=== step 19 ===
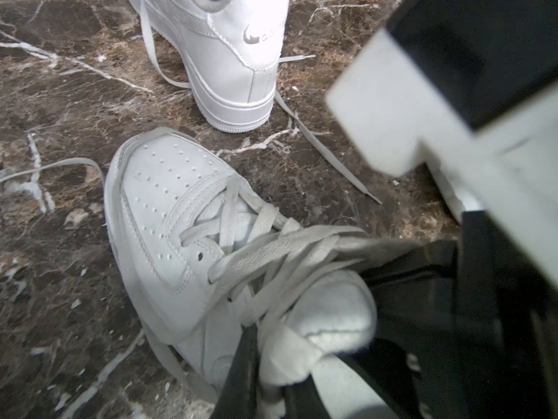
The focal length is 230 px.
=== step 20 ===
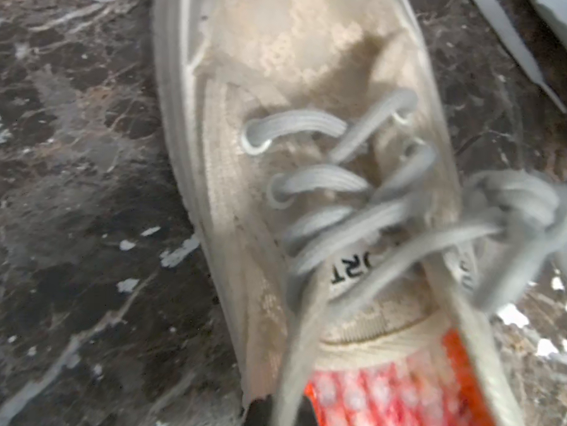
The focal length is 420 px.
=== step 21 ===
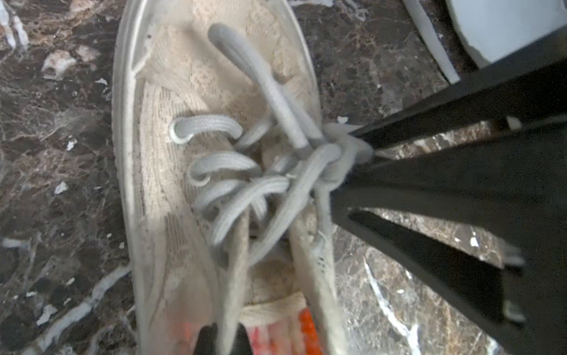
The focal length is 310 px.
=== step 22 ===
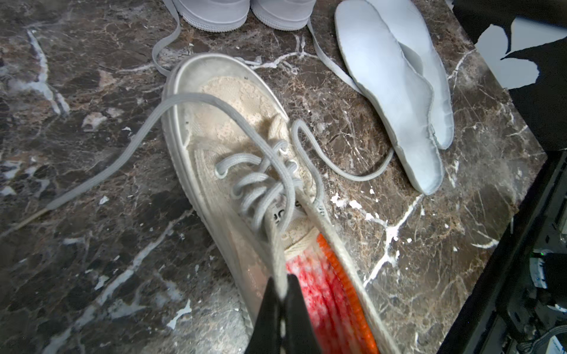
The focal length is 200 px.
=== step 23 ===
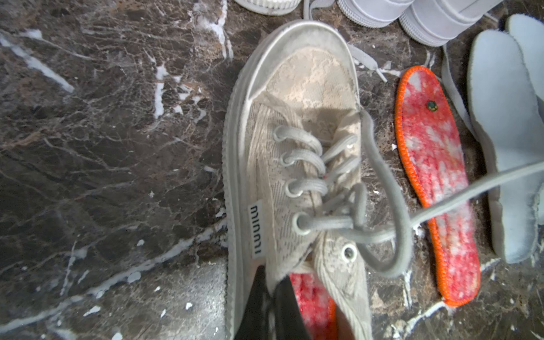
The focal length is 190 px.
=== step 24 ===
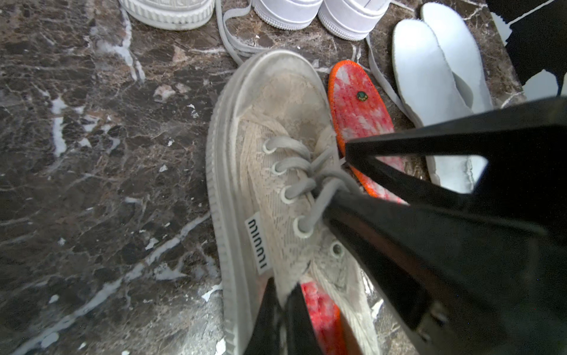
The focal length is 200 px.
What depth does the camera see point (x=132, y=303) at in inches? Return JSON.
{"answer_in": 5.2}
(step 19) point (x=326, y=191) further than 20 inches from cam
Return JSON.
{"answer": false}
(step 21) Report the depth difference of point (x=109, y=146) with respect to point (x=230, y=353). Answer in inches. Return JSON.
{"answer_in": 2.4}
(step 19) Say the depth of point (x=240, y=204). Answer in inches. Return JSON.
{"answer_in": 5.2}
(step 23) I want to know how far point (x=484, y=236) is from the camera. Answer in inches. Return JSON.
{"answer_in": 8.7}
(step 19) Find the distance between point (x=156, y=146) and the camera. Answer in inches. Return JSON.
{"answer_in": 5.9}
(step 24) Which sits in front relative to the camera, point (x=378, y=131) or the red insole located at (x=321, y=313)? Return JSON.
{"answer": "red insole located at (x=321, y=313)"}
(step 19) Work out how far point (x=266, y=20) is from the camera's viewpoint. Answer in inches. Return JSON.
{"answer_in": 6.0}
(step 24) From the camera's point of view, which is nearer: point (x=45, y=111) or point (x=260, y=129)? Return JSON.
{"answer": "point (x=260, y=129)"}
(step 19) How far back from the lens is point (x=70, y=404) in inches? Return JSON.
{"answer_in": 5.3}
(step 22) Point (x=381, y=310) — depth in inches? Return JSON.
{"answer_in": 7.6}
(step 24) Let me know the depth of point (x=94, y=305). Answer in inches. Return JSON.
{"answer_in": 5.0}
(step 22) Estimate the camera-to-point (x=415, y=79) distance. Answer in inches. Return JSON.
{"answer_in": 9.8}
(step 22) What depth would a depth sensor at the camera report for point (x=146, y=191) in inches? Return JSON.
{"answer_in": 6.0}
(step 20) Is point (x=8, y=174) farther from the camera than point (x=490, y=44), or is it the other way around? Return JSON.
{"answer": "point (x=490, y=44)"}
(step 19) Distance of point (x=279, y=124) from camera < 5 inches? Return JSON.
{"answer": false}
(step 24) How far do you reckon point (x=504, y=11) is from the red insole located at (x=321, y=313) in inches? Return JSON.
{"answer_in": 27.1}
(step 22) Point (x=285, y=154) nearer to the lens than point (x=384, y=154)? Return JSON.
{"answer": true}
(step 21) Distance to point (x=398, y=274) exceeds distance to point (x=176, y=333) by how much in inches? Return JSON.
{"answer_in": 4.4}
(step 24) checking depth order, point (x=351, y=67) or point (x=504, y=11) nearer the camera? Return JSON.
{"answer": "point (x=351, y=67)"}
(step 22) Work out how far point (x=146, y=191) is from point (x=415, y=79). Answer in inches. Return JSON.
{"answer_in": 12.4}
